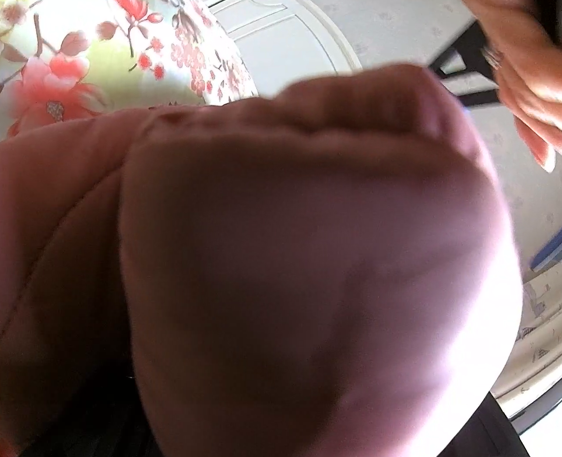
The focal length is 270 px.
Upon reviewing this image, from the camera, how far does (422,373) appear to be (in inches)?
1.72

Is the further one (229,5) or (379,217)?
(229,5)

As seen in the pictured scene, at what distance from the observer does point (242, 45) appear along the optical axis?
1.24 metres

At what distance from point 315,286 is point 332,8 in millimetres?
1792

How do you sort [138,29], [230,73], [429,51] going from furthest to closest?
[429,51], [230,73], [138,29]

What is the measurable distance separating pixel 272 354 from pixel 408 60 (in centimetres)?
159.4

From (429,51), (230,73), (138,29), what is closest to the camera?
(138,29)

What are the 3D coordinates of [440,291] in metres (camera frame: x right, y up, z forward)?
(0.032, -0.012, 0.045)

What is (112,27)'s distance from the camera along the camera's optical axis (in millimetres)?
135

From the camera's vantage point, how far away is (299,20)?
1.19 meters

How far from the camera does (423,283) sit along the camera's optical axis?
4.5 centimetres

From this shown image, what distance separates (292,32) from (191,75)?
4.328ft

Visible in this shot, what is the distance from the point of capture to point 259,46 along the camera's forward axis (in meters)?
1.23

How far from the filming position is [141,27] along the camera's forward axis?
16.6cm

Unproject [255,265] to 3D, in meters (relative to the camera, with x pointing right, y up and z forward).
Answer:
(-0.004, -0.006, 0.044)

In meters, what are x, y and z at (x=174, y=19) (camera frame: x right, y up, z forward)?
(-0.112, 0.232, 0.213)

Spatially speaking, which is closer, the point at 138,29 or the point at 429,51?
the point at 138,29

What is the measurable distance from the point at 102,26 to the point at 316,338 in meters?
0.23

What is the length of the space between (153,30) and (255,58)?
126.8cm

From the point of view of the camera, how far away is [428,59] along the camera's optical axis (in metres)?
1.11

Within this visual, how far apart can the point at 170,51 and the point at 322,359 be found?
11.45 inches

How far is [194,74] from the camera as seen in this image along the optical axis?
0.855 feet

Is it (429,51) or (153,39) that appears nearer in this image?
(153,39)
